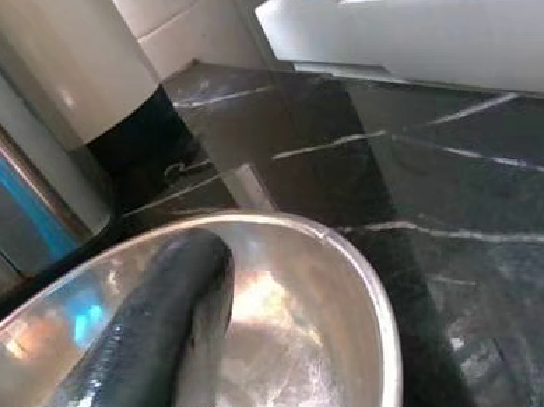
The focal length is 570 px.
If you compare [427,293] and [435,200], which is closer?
[427,293]

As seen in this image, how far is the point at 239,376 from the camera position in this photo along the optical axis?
0.176 m

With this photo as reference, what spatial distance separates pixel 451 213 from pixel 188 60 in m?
0.428

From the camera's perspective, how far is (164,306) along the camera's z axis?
0.076 metres

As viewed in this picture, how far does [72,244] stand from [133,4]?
0.307m

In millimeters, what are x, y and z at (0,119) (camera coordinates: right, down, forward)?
(-132, -41, 278)

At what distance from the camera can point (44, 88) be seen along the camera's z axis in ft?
1.118

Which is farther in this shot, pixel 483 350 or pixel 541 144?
pixel 541 144

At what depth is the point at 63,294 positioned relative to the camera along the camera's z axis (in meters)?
0.231

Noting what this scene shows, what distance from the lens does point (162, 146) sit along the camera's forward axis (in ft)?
1.301

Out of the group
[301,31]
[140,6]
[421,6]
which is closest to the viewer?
[421,6]

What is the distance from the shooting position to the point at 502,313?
15.5 centimetres

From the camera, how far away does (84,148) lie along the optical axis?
352 mm

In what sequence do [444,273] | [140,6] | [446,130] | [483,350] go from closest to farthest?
[483,350], [444,273], [446,130], [140,6]

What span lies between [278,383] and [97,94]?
0.924ft

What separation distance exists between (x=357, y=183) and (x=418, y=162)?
1.07 inches

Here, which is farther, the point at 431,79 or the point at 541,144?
the point at 431,79

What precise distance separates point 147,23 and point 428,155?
0.387 m

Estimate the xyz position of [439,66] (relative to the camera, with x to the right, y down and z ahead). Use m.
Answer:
(0.094, -0.077, 0.320)

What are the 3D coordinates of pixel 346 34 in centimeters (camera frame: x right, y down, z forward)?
(4.9, -11.2, 38.2)

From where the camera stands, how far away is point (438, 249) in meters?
0.188

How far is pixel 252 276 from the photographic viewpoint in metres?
0.201

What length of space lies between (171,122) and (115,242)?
15.0 centimetres
